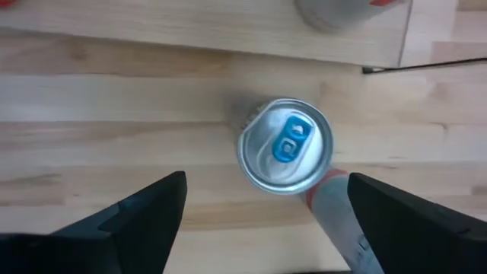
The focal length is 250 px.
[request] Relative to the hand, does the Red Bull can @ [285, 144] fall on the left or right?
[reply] right
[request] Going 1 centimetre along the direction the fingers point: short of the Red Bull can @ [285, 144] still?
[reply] Yes.
